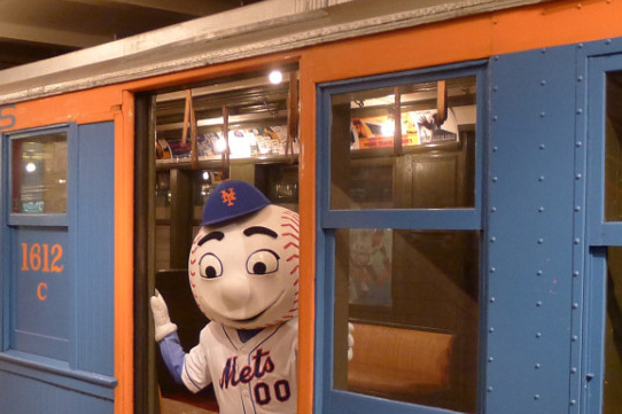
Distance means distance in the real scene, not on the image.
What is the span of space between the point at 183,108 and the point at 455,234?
361 cm

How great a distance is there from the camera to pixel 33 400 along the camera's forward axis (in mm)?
4843

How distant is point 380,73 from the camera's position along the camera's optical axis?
3.10m

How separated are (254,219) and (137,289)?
0.72 m

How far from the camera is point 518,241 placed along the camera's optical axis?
2.69m

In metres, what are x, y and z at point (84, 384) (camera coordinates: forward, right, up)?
(4.46, -1.17, -0.92)

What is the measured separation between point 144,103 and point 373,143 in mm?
1164

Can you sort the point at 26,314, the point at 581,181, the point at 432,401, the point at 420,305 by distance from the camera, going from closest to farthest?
the point at 581,181 < the point at 432,401 < the point at 420,305 < the point at 26,314

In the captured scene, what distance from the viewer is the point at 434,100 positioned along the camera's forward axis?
4.45 m

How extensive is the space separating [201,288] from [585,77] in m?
2.06

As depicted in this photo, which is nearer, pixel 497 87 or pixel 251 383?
pixel 497 87

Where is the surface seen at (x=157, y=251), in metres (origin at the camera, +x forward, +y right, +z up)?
(7.13, -1.25, -0.37)

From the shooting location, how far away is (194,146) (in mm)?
4109

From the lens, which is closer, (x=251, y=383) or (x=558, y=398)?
(x=558, y=398)

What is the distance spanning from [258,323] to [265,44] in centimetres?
127

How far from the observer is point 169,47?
400 centimetres

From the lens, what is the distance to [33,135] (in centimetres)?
487

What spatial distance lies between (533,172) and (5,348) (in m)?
3.59

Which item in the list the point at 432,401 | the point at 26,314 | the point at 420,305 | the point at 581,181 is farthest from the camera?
the point at 26,314

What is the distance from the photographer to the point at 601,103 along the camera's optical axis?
8.43 ft

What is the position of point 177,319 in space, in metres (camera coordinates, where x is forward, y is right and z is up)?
(5.44, -0.83, -0.70)

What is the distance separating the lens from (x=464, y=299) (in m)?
3.16

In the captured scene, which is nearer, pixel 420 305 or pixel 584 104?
pixel 584 104
